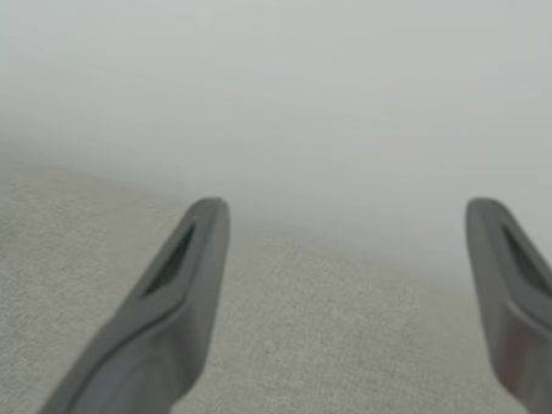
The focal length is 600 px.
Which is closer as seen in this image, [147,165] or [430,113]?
[430,113]

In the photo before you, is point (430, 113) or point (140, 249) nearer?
point (140, 249)

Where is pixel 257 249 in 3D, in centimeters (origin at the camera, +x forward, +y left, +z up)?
(46.6, 1.4, -3.2)

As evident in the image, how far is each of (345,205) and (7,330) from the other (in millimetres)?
359

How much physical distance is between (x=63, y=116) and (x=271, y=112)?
283 millimetres

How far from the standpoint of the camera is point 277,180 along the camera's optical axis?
65.6 centimetres

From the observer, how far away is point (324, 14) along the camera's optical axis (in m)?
0.552

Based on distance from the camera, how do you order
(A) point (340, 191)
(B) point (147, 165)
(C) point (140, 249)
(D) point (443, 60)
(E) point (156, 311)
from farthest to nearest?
1. (B) point (147, 165)
2. (A) point (340, 191)
3. (D) point (443, 60)
4. (C) point (140, 249)
5. (E) point (156, 311)

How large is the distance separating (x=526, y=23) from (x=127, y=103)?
0.435 metres

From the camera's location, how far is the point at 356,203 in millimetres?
627

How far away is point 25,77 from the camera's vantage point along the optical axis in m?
0.752

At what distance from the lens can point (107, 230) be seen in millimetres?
463

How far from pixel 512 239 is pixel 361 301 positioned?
0.334 m

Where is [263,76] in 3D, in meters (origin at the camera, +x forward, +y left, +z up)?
(0.607, 0.012, 0.132)

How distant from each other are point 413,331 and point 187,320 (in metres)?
0.329

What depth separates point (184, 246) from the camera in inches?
3.91

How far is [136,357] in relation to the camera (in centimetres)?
8.1

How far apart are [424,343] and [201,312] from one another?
318mm

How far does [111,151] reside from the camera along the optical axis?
738 mm

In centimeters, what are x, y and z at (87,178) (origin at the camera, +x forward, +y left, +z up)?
(55.8, 16.8, 2.7)

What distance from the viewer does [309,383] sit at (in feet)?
1.127

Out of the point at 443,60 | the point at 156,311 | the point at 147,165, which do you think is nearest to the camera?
the point at 156,311

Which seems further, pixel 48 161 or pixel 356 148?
pixel 48 161
